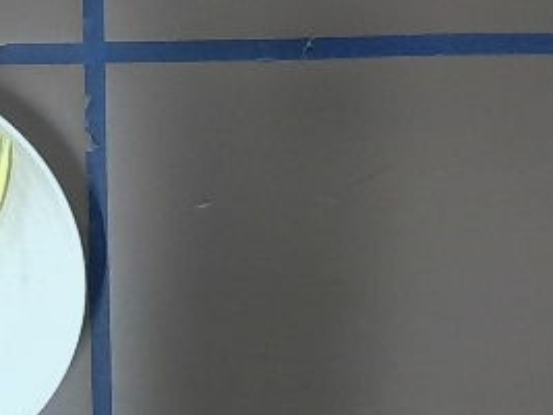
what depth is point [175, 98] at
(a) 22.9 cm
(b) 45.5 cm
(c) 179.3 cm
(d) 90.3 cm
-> (b) 45.5 cm
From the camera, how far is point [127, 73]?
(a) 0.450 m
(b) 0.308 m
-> (a) 0.450 m
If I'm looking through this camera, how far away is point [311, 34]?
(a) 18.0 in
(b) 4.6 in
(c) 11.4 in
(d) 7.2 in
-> (a) 18.0 in
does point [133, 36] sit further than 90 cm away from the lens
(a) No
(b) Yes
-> (a) No
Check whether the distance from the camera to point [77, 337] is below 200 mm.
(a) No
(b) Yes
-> (a) No
